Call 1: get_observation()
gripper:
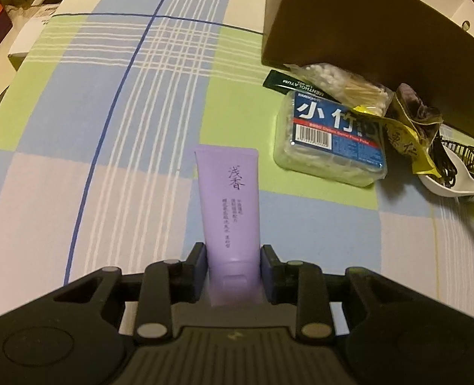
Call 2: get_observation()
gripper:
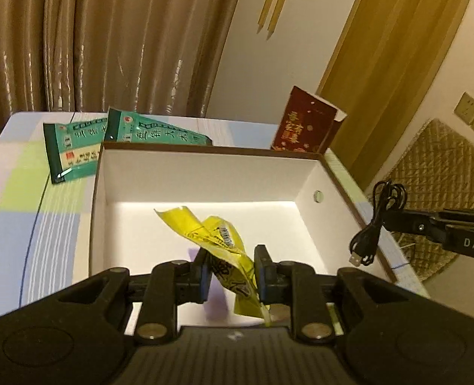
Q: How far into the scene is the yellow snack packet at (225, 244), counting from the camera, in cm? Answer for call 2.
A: It's roughly 13.2 cm from the lens.
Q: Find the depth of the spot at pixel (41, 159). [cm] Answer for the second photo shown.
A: Approximately 41.5 cm.
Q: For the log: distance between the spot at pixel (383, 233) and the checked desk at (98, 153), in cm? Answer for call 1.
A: About 22.5 cm apart.
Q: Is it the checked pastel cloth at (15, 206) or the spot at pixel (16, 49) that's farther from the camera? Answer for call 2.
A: The spot at pixel (16, 49) is further away.
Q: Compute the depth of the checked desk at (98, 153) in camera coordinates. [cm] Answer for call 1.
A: It's about 18.2 cm away.
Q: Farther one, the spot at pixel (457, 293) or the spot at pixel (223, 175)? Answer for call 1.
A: The spot at pixel (457, 293) sits farther back.
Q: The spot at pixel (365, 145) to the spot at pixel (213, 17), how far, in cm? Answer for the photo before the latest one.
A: Looks like 19.9 cm.
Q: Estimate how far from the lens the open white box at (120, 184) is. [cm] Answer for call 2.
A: That's 38.3 cm.
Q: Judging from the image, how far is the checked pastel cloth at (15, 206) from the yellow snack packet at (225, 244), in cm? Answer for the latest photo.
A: Somewhere around 39.3 cm.
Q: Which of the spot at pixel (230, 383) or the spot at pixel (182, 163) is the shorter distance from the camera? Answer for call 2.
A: Pretty sure it's the spot at pixel (230, 383).
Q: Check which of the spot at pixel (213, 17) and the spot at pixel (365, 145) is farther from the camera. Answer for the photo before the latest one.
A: The spot at pixel (213, 17), I'd say.
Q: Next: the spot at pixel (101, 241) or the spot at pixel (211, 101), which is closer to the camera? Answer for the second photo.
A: Closer: the spot at pixel (101, 241)
